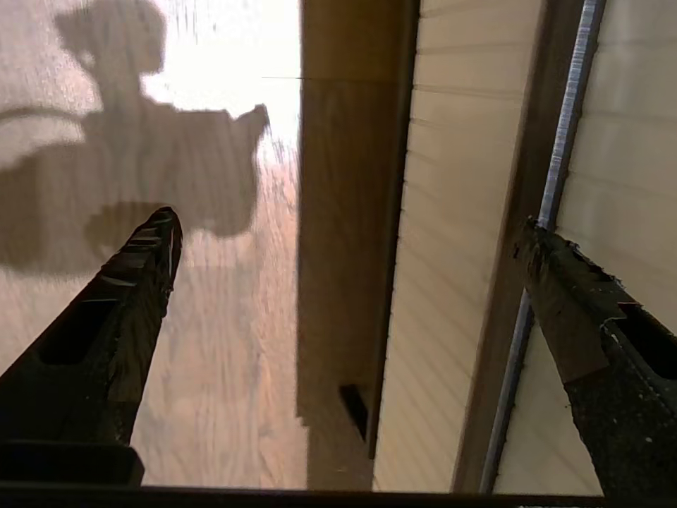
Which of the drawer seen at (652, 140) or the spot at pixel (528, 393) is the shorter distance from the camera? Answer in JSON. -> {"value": "drawer seen at (652, 140)"}
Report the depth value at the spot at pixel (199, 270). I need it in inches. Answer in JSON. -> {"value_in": 16.7}
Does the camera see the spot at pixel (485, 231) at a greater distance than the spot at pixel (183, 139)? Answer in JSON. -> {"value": false}
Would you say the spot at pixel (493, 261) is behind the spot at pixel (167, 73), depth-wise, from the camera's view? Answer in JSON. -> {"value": false}
